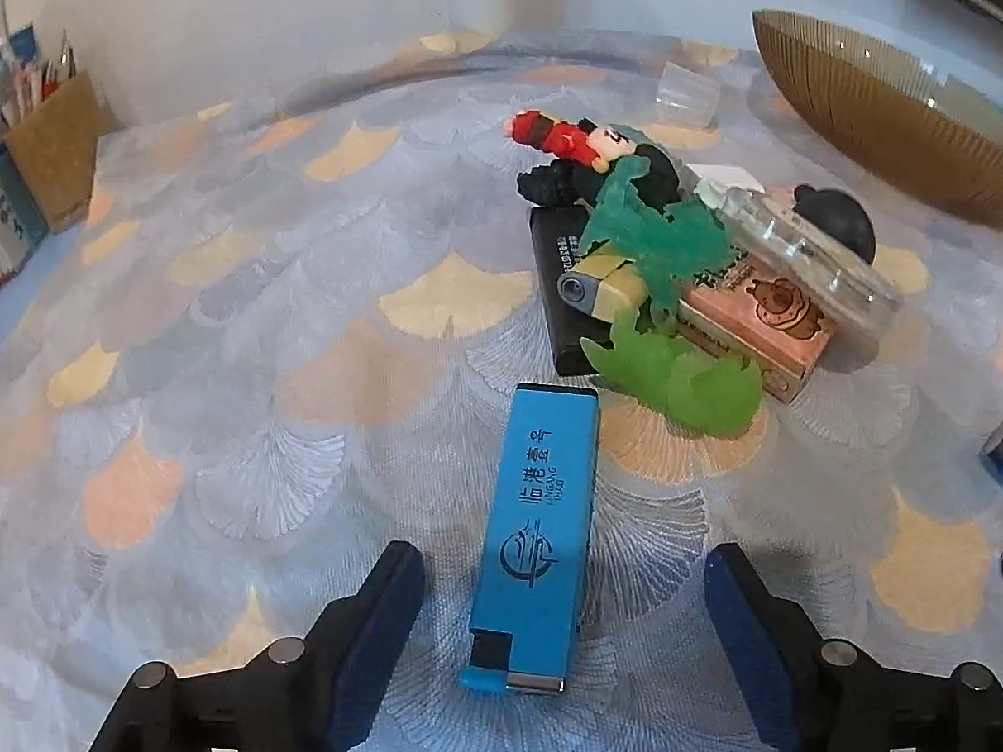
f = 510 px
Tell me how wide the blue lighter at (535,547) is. 23 millimeters.
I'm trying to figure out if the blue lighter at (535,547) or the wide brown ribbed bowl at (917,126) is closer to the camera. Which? The blue lighter.
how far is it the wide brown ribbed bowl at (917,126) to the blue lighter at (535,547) 250 millimeters.
